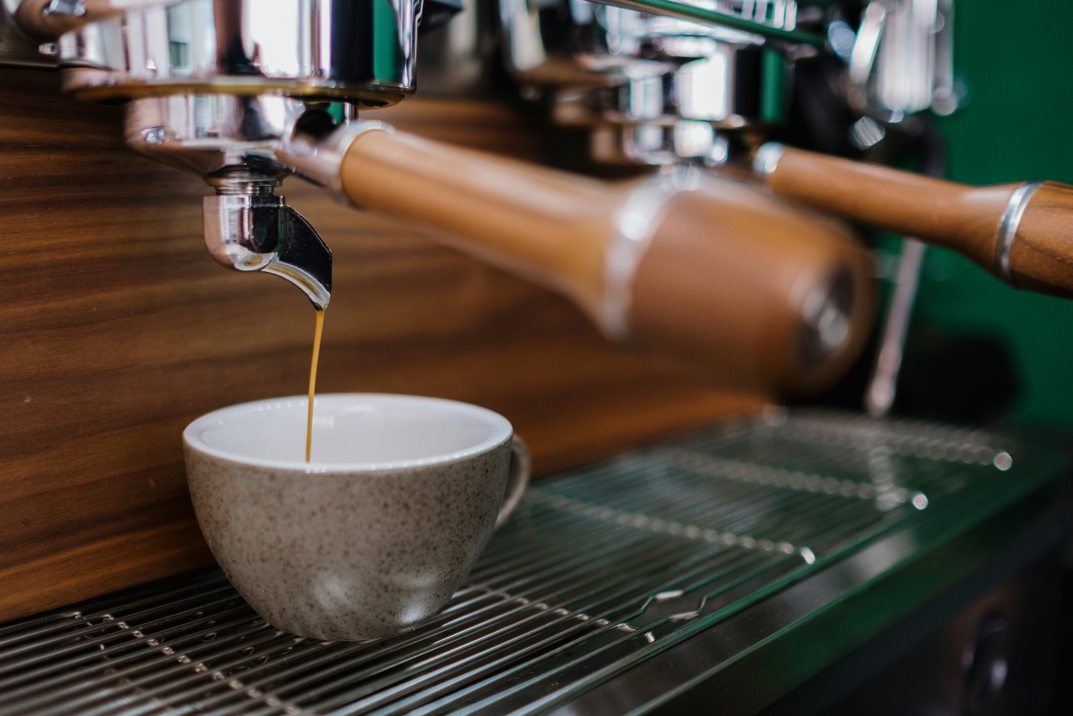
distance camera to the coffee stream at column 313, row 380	38.3 cm
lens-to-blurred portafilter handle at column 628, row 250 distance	25.1 cm
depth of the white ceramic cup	33.6 cm
